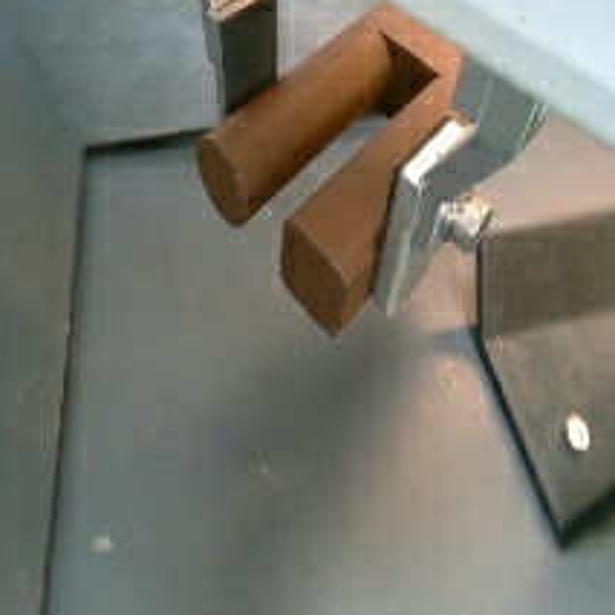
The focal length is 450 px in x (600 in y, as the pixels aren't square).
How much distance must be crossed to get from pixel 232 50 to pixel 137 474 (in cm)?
14.0

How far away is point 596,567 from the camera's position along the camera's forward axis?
0.195 m

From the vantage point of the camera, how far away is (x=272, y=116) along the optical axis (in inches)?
5.71

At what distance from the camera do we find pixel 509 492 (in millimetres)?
207

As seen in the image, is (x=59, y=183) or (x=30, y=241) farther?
(x=59, y=183)

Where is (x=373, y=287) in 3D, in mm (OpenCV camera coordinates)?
(19, -4, 133)

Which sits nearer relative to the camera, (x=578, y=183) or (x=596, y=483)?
(x=596, y=483)

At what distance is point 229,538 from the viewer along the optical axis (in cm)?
18.9

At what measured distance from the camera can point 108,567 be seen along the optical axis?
7.07 inches

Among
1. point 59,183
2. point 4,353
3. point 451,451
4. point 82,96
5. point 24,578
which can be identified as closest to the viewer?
point 24,578

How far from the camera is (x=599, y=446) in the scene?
0.695 feet

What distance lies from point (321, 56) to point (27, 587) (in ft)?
0.596

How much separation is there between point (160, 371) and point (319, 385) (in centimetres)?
7.9

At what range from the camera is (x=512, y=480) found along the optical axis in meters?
0.209

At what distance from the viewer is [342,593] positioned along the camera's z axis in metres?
0.183

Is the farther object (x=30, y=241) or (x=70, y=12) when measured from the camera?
(x=70, y=12)

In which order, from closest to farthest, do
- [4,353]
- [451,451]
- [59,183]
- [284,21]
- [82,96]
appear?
[4,353] → [451,451] → [59,183] → [82,96] → [284,21]

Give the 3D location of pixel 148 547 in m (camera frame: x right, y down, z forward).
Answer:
(-0.066, 0.074, 0.184)

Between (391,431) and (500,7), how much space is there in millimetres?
171

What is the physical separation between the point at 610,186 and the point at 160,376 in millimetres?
299

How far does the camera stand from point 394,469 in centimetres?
20.8

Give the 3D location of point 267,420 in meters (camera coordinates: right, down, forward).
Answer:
(-0.019, 0.040, 0.214)

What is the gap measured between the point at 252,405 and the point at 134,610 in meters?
0.080
